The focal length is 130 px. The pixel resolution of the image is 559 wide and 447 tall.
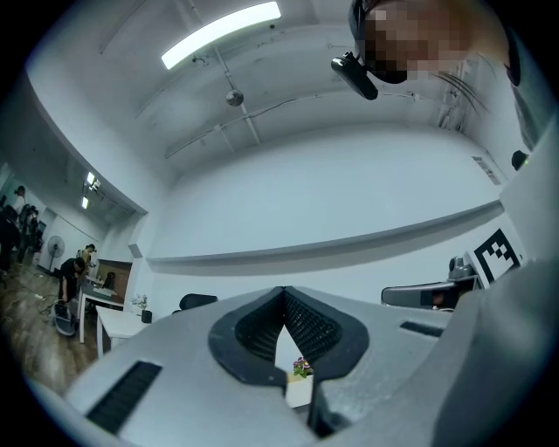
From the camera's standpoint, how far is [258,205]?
3.760 ft

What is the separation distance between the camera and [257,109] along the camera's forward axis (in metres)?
1.387

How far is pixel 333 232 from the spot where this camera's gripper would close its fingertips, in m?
0.802

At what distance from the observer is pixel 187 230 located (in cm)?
126.5

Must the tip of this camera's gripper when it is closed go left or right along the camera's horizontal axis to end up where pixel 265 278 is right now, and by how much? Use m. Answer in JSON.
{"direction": "left", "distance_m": 0.126}

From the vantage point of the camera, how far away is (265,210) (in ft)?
3.579

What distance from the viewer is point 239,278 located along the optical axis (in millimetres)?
1014

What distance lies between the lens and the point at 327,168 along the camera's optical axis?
1.160m

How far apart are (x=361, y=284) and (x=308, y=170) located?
1.049 metres

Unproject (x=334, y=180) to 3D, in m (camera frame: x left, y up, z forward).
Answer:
(-0.467, 0.362, 1.060)

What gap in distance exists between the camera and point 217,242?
3.503 feet

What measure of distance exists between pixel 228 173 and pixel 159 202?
53.30 inches

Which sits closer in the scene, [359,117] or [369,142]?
[369,142]

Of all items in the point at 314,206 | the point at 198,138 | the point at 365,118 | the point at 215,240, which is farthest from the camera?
the point at 198,138

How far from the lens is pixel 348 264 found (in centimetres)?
84.6

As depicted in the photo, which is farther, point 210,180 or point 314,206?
point 210,180

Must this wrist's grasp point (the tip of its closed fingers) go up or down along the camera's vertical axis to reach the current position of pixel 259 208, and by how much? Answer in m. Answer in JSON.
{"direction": "up", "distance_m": 0.175}

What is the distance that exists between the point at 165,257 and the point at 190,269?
1.159ft

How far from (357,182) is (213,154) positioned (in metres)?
2.127

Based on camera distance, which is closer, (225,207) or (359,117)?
(225,207)

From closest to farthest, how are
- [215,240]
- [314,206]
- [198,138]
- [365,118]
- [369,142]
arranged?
[314,206], [215,240], [369,142], [365,118], [198,138]

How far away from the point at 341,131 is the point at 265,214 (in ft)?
4.956

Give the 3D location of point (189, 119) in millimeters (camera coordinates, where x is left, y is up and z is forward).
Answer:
(1412, 1613, 1504)

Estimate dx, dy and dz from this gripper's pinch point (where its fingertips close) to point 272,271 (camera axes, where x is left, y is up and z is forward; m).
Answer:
(0.066, -0.328, 0.864)

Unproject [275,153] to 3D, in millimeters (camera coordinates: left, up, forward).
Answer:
(61, 858, 1526)

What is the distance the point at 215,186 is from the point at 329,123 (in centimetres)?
178.5

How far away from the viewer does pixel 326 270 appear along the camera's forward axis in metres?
0.872
